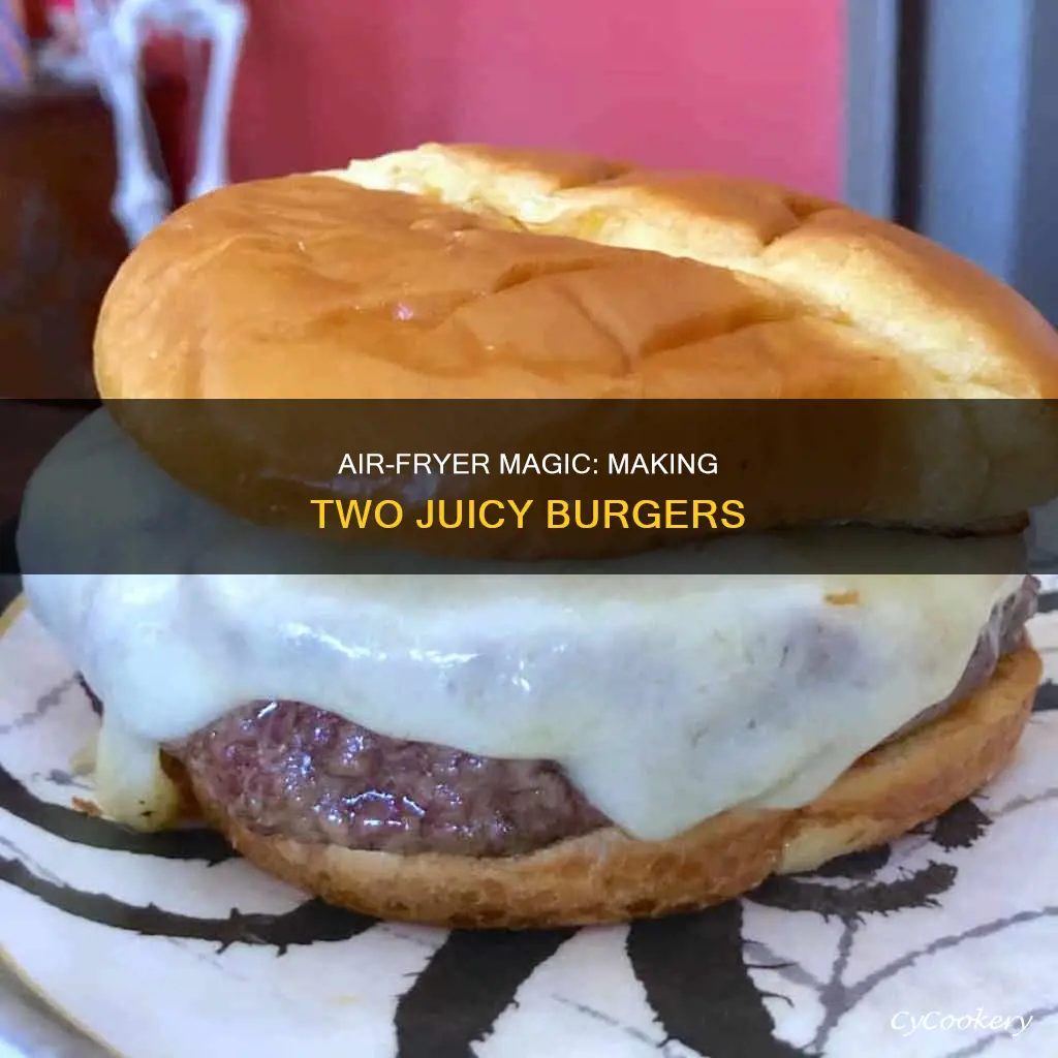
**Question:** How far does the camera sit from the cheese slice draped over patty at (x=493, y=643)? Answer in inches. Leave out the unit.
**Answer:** 8

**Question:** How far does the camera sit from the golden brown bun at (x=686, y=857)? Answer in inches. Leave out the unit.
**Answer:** 8

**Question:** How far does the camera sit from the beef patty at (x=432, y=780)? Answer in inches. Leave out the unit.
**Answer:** 8

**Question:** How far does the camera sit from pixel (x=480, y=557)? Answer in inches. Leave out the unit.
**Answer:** 8

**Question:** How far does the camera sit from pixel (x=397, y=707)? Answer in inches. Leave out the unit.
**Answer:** 8

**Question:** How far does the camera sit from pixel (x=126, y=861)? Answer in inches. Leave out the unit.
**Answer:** 9

